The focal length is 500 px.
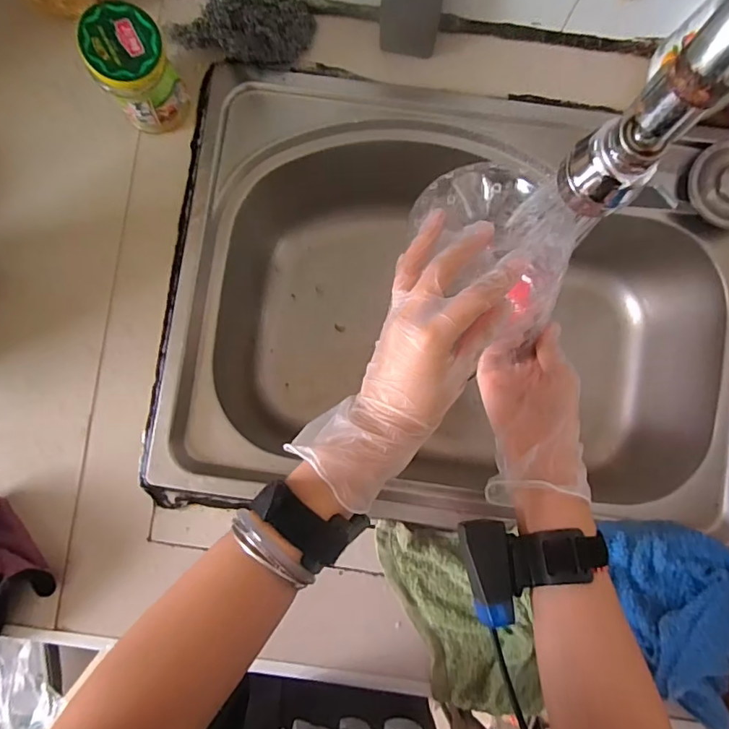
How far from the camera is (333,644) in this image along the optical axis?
0.460m

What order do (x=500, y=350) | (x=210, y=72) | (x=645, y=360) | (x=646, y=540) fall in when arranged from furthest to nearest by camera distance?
(x=645, y=360)
(x=210, y=72)
(x=646, y=540)
(x=500, y=350)

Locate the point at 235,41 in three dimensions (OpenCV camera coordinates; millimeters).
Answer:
(-120, -299, 465)

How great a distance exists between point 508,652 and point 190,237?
0.492m

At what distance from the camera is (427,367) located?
29.4 centimetres

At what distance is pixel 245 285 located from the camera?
1.867 ft

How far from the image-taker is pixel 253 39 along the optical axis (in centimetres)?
47.3

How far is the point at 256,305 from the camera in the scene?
2.005 feet

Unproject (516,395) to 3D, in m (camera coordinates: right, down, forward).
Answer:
(0.124, 0.025, 0.402)

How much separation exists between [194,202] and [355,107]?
0.185 metres

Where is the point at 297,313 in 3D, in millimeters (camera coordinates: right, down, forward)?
(-87, -67, 651)

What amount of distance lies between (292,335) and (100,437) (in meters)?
0.255

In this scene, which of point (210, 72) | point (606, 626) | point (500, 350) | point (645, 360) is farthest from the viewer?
point (645, 360)

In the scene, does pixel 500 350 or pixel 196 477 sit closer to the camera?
pixel 500 350

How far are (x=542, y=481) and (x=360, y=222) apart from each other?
429 millimetres

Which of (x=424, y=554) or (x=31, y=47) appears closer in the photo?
(x=424, y=554)

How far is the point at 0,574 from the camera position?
0.431 m

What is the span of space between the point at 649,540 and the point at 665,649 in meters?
0.090

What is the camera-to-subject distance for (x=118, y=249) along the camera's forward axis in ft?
1.632

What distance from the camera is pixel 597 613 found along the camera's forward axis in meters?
0.332

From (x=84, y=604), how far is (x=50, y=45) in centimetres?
56.4

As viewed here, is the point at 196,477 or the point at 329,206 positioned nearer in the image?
the point at 196,477

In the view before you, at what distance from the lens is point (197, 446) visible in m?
0.488
